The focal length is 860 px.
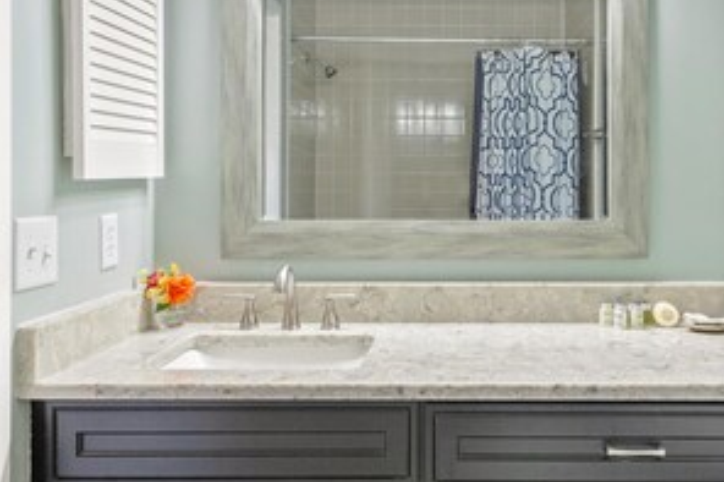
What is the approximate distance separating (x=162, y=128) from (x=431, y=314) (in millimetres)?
843

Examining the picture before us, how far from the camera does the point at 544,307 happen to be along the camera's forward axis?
2.24 m

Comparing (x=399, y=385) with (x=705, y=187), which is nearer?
(x=399, y=385)

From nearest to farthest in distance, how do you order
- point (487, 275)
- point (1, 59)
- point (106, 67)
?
point (1, 59) → point (106, 67) → point (487, 275)

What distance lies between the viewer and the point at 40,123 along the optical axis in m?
1.76

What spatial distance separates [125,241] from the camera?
217cm

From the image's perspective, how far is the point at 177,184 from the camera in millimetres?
2342

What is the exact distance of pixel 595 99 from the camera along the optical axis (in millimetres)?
2197

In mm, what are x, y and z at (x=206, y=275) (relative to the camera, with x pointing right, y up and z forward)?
(-403, -84, 2363)

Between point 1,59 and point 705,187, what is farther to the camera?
point 705,187

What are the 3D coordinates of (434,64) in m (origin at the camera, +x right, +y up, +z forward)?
(0.19, 0.46, 2.22)

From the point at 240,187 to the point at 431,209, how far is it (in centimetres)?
50

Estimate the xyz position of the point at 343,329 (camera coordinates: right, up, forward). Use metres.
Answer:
(-0.04, -0.22, 2.23)

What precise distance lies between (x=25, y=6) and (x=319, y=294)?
3.28 feet

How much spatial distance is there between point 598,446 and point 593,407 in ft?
0.24

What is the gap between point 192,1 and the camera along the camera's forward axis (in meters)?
2.30

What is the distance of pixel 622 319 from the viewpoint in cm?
215

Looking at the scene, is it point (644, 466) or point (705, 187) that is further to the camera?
point (705, 187)

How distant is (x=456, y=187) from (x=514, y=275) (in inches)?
11.0

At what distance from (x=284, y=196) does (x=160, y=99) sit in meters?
0.40

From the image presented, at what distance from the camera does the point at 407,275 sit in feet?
7.57

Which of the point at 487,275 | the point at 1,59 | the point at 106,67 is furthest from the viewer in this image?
the point at 487,275

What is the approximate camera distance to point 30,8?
171 cm
